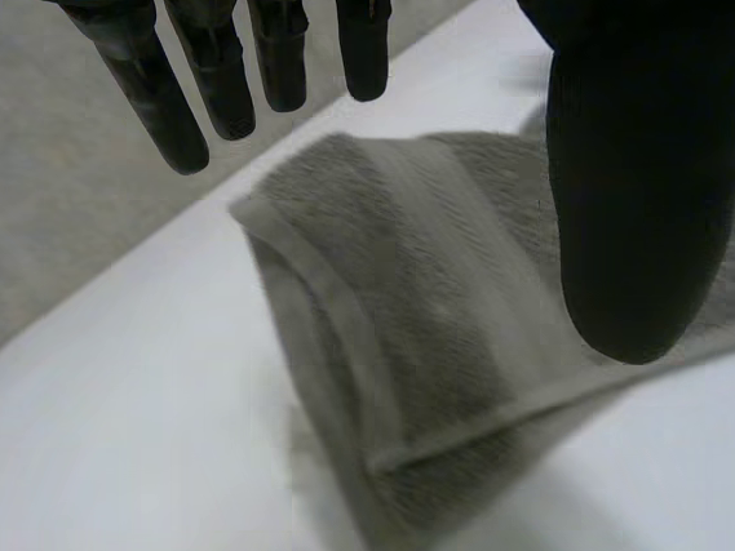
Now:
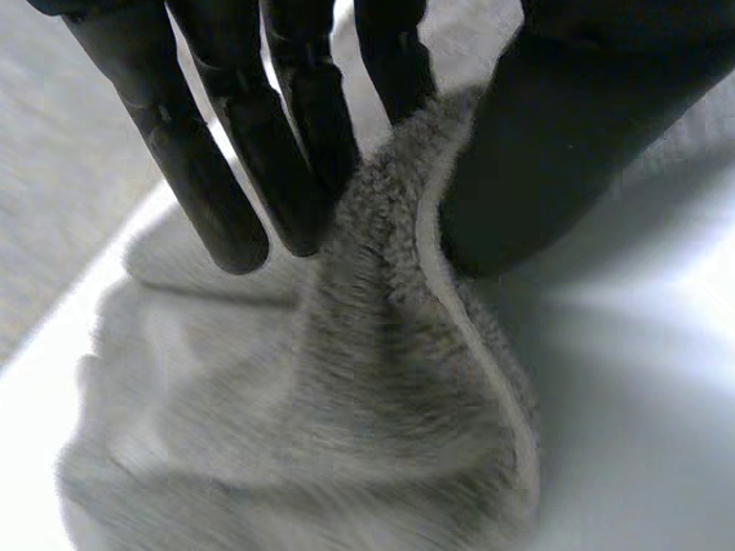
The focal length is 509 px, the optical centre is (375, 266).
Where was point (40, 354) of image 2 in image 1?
[150, 257]
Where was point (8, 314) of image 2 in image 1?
[131, 219]
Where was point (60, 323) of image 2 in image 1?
[168, 237]
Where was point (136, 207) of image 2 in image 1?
[246, 161]
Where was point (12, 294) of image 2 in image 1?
[138, 205]
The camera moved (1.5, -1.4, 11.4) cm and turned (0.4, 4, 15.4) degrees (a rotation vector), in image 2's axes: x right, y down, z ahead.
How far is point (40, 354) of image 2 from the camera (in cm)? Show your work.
In image 1: (150, 257)
Lens distortion: small
Without the rotation = (150, 257) rotated by (-0.4, -4, -15.4) degrees = (113, 327)
Disparity in x = 113 - 40 = 73 px
Pixels from centre = 113 - 375 = -262 px
Depth = (focal length * move right - pixels from centre * move ahead) / disparity = (509 * 1.5 - (-262) * 11.4) / 73 = (763.5 - (-2986.8)) / 73 = 3750.3 / 73 = 51.4 cm
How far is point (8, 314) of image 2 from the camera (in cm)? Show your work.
In image 1: (131, 219)
Lens distortion: small
Without the rotation = (131, 219) rotated by (-0.4, -4, -15.4) degrees = (83, 295)
Disparity in x = 83 - 8 = 75 px
Pixels from centre = 83 - 375 = -292 px
Depth = (focal length * move right - pixels from centre * move ahead) / disparity = (509 * 1.5 - (-292) * 11.4) / 75 = (763.5 - (-3328.8)) / 75 = 4092.3 / 75 = 54.6 cm
